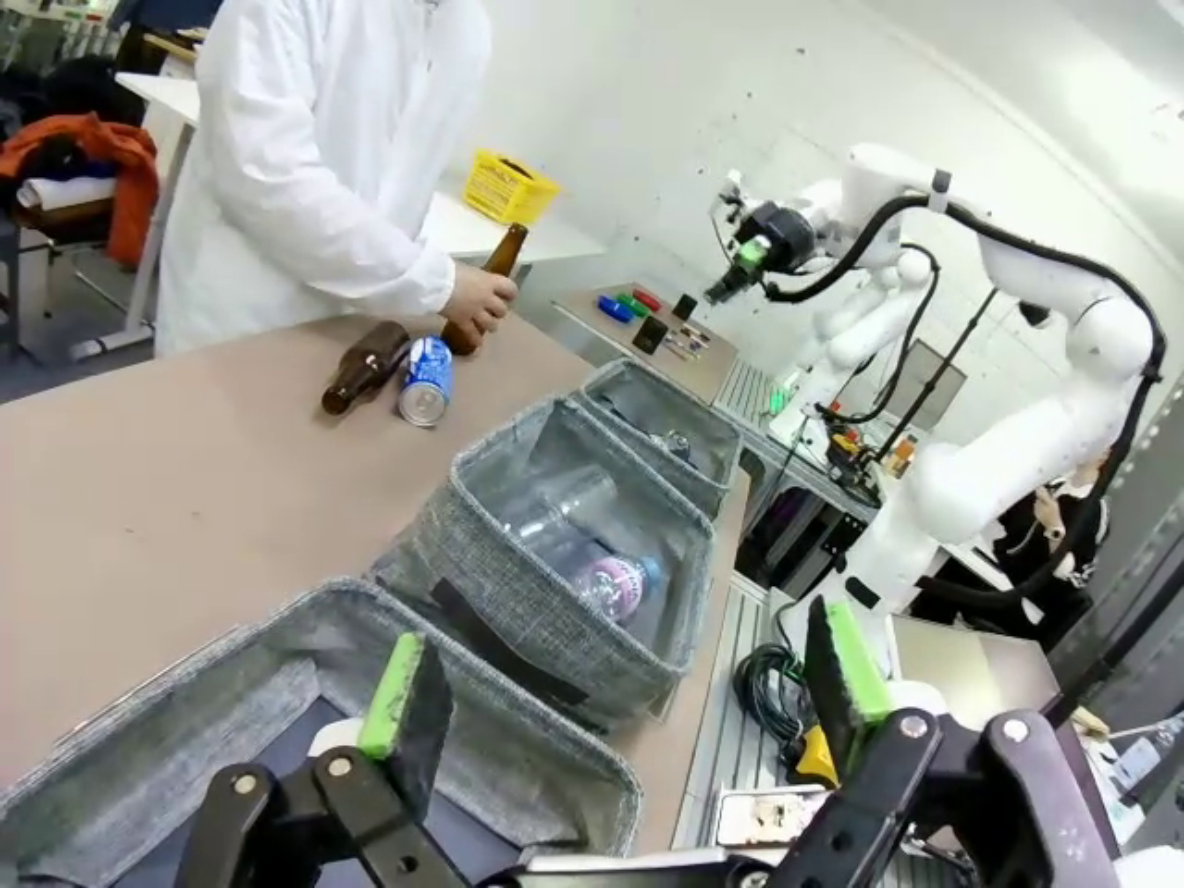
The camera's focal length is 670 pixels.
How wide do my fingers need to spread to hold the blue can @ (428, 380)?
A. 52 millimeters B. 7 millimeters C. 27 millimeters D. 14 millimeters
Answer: A
